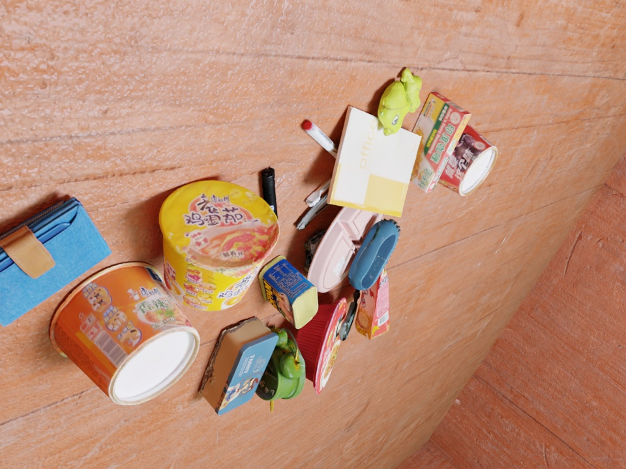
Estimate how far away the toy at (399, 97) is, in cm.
91.3
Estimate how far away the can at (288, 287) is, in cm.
98.6
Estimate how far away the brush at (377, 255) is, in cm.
105.1
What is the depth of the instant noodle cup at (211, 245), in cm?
72.8
